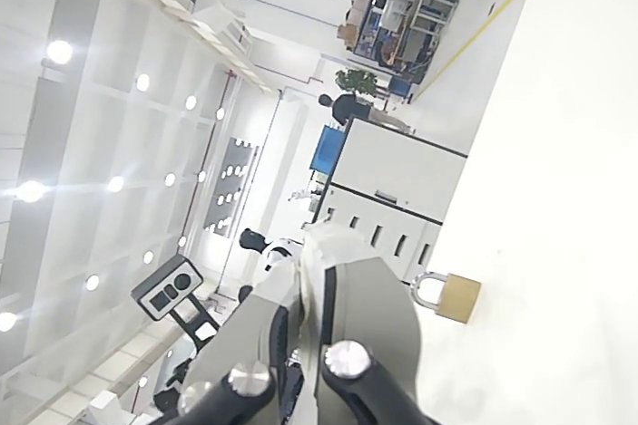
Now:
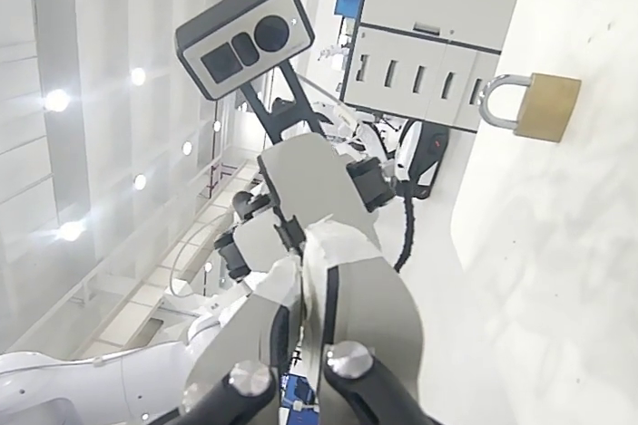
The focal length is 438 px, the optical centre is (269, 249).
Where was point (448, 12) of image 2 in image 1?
[405, 185]
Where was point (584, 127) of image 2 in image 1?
[483, 315]
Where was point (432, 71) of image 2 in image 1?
[388, 231]
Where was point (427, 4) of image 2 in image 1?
[389, 174]
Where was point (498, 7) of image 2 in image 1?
[439, 190]
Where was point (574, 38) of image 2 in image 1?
[481, 251]
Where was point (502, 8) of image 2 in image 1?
[442, 191]
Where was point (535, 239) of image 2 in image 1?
[449, 393]
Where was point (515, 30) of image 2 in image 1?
[444, 230]
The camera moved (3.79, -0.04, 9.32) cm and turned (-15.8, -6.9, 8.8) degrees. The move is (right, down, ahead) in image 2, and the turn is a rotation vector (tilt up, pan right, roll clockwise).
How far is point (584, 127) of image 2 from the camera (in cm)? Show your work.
In image 1: (483, 315)
Lens distortion: too large to triangulate
Depth by eye ≈ 28.0 cm
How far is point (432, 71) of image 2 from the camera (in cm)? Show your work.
In image 1: (388, 231)
Lens distortion: small
Without the rotation = (388, 231) rotated by (15.8, 6.9, -8.8) degrees = (441, 77)
Shift in x = 441 - 432 = 9 px, too small to triangulate
Depth by eye ≈ 168.9 cm
